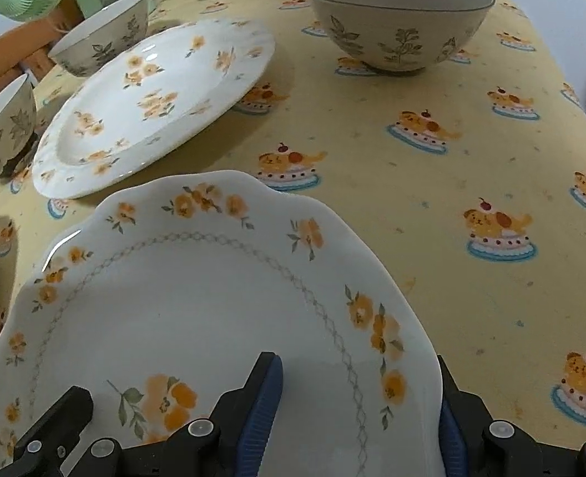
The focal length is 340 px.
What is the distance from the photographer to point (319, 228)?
123 mm

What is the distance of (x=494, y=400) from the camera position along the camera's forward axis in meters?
0.108

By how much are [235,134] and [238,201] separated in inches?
3.43

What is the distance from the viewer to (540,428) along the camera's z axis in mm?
96

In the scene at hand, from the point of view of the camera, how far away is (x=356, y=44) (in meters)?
0.184

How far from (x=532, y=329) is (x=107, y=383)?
0.193 meters

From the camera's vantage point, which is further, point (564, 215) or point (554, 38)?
point (554, 38)

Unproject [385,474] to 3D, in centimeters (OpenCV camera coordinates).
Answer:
(2.5, 6.8, 7.9)

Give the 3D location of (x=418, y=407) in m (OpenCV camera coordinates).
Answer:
(0.033, 0.046, 0.081)

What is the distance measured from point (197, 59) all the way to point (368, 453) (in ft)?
0.977

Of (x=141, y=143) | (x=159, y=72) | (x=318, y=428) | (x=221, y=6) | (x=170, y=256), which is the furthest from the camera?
(x=221, y=6)

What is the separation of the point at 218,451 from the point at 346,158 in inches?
6.11

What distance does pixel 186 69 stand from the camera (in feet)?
0.856

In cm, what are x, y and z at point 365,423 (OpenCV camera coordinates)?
(2.2, 5.8, 9.5)

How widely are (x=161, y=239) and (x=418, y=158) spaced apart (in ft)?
0.454

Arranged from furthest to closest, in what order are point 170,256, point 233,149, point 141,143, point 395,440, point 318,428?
point 233,149 > point 141,143 > point 170,256 > point 318,428 > point 395,440

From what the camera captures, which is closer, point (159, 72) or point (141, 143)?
point (141, 143)

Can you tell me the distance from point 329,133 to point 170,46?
0.635ft

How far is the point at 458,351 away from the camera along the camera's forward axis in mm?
122

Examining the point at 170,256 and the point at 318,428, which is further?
the point at 170,256

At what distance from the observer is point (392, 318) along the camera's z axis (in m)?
0.098

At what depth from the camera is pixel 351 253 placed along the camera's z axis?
0.376 feet

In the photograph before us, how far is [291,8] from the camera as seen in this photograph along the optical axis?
0.317 metres
